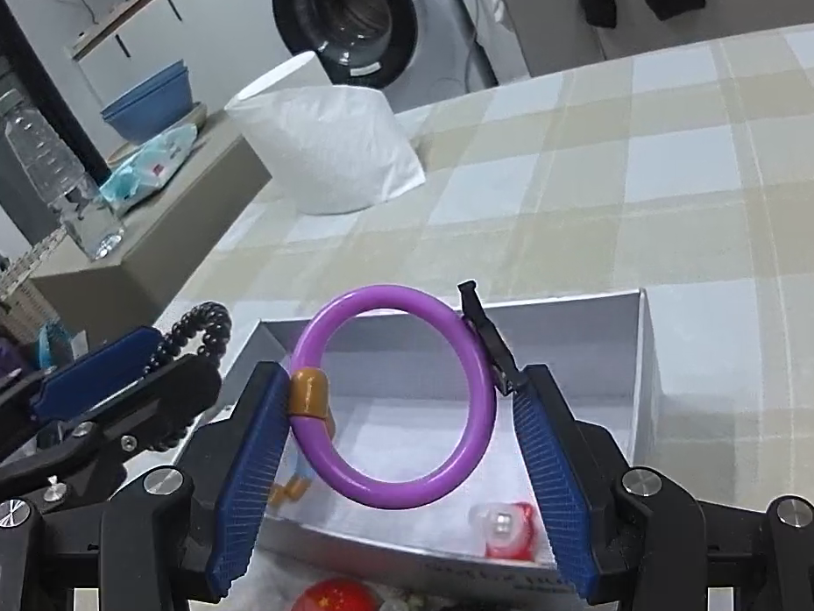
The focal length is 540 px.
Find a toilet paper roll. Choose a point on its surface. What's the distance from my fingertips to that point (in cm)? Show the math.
Where the fingertips would meet: at (408, 383), depth ≈ 12.9 cm
Toilet paper roll: at (336, 146), depth ≈ 43.9 cm
Forward = object depth - fingertip depth = 43.9 - 12.9 = 31.0 cm
Right of the fingertips ≈ -5.7 cm
Down from the fingertips ≈ -10.9 cm
Straight-line distance = √(forward² + right² + down²) = √(31.0² + (-5.7)² + (-10.9)²) = 33.4 cm
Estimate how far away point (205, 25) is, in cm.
169.9
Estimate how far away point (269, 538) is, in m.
0.187
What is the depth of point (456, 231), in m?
0.358
